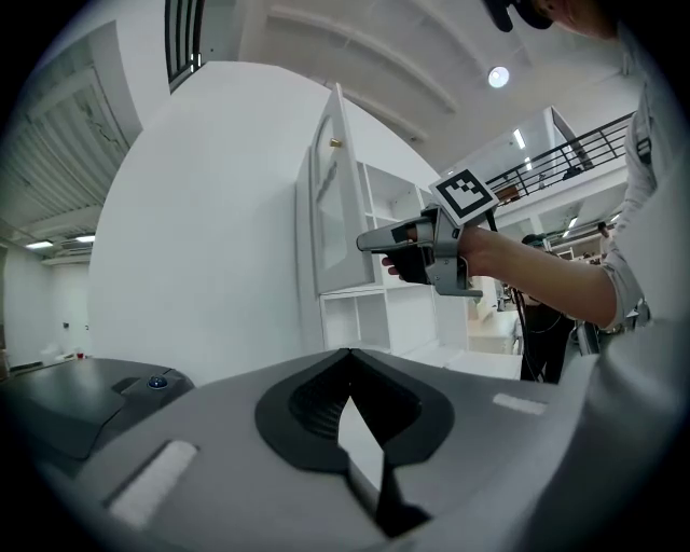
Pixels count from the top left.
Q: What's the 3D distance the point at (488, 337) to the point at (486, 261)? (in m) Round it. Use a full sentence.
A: In the real scene, the point at (488, 337) and the point at (486, 261) are separated by 1.41 metres, point to point.
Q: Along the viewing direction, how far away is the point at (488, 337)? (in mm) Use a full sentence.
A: From the lens, the point at (488, 337) is about 1033 millimetres away.
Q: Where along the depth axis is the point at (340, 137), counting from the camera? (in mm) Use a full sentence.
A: Measured from the camera, the point at (340, 137) is 314 millimetres away.
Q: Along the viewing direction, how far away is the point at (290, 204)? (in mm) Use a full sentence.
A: The point at (290, 204) lies at roughly 740 millimetres from the camera.
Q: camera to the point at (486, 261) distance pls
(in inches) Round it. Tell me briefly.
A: The point at (486, 261) sits 7 inches from the camera.
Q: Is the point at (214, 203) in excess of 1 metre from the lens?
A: No
